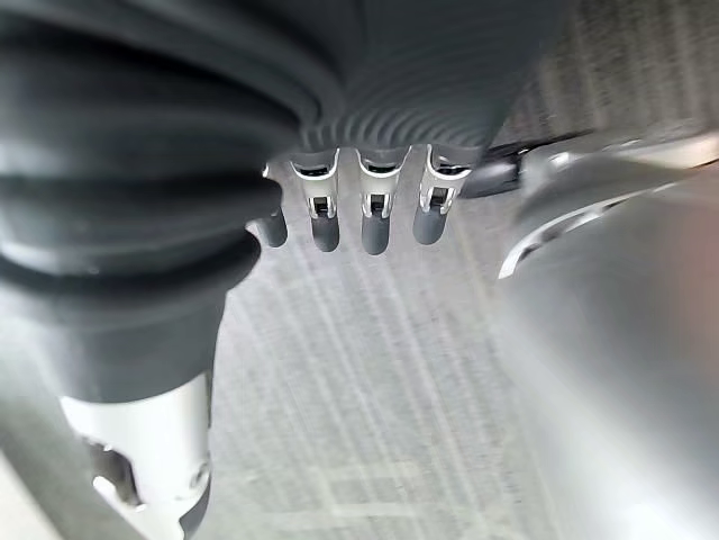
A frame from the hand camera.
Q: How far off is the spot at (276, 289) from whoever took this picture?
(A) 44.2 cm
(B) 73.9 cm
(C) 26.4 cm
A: B
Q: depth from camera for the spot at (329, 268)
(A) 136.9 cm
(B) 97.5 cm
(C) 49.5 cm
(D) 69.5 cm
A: D
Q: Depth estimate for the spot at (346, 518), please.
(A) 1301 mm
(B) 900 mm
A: B
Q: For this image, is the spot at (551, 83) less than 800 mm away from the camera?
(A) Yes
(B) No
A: A
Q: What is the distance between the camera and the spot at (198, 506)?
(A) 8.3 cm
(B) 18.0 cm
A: A
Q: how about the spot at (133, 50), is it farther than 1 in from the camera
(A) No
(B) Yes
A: B
